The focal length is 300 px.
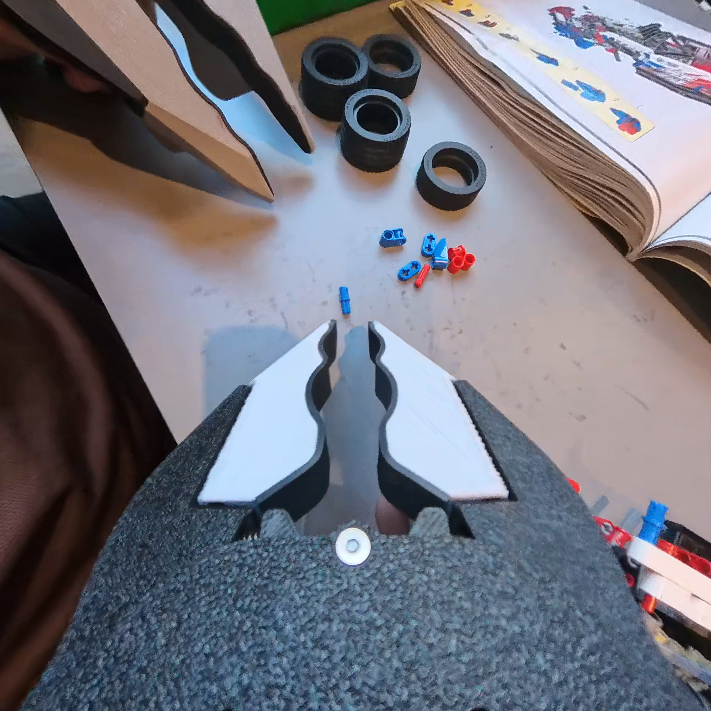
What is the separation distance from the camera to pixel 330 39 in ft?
0.63

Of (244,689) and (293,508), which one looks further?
(293,508)

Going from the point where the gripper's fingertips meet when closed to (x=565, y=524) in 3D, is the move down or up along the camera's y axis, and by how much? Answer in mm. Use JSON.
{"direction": "down", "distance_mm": 47}

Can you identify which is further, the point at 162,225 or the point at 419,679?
the point at 162,225

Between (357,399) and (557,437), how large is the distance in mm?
116

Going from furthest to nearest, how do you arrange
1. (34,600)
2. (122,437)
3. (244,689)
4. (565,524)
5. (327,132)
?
1. (327,132)
2. (122,437)
3. (34,600)
4. (565,524)
5. (244,689)

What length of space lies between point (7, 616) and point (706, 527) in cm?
34.5

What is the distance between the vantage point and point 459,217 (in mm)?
198

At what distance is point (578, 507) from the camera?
62 millimetres

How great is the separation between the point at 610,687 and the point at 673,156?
0.28 meters

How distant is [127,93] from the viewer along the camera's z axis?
0.12 metres

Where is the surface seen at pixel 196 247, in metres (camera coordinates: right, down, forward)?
(-0.092, -0.062, 0.172)

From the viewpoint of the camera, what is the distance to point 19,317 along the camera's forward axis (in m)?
0.16

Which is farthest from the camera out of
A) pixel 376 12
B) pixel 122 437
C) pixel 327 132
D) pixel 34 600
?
pixel 376 12

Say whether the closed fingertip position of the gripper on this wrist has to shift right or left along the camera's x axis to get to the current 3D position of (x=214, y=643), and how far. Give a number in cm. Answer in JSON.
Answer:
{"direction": "left", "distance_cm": 1.9}

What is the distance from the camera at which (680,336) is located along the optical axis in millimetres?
195

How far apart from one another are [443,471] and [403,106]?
0.710 feet

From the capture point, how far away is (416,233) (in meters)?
0.19

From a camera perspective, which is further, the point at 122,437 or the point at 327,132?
the point at 327,132

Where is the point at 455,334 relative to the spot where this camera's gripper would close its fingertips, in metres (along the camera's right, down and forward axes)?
(0.060, 0.002, 0.025)

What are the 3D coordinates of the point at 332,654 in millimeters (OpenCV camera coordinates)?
(-3, 40, 40)

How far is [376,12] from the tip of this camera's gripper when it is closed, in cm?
27.1

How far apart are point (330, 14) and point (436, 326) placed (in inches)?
10.11

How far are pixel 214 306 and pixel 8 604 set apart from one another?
0.505 ft

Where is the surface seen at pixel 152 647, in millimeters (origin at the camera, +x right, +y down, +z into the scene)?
(-28, 40, 41)

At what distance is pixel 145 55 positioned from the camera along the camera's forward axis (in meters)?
0.12

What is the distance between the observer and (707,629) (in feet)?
0.35
